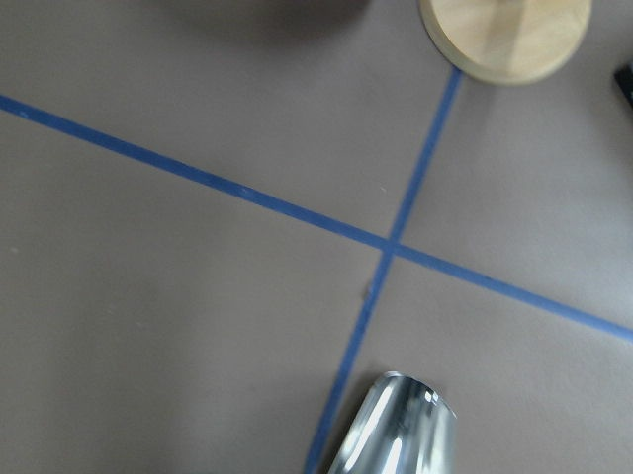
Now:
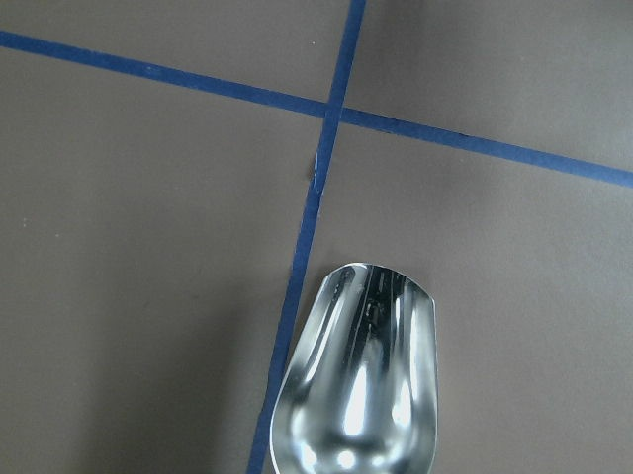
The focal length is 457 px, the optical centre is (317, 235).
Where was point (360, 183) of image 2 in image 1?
[403, 306]
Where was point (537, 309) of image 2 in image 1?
[525, 422]
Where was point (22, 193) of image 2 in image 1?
[116, 282]
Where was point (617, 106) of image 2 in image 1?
[604, 268]
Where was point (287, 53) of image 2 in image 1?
[359, 193]
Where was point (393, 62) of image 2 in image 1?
[442, 212]
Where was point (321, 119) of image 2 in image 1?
[380, 251]
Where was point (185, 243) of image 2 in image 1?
[253, 341]
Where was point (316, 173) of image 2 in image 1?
[368, 294]
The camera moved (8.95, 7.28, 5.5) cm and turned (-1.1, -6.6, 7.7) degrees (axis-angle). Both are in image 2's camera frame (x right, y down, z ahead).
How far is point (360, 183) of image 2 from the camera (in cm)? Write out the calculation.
Same point in image 1: (403, 306)
Lens distortion: small
With the camera's turn undone = (403, 306) rotated by (1.1, 6.6, -7.7) degrees = (467, 283)
Shift in x = 467 - 360 = 107 px
Pixels from centre = 467 - 317 = 150 px
Depth = (focal length * move right - pixels from centre * move ahead) / shift = (457 * 8.95 - 150 * 5.5) / 107 = (4090.15 - 825) / 107 = 3265.15 / 107 = 30.5 cm
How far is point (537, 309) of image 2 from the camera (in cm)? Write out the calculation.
Same point in image 1: (525, 422)
Lens distortion: small
With the camera's turn undone = (525, 422) rotated by (1.1, 6.6, -7.7) degrees = (615, 389)
Shift in y = 389 - 309 = 80 px
Pixels from centre = 389 - 235 = 154 px
Depth = (focal length * move down - pixels from centre * move ahead) / shift = (457 * 7.28 - 154 * 5.5) / 80 = (3326.96 - 847) / 80 = 2479.96 / 80 = 31.0 cm
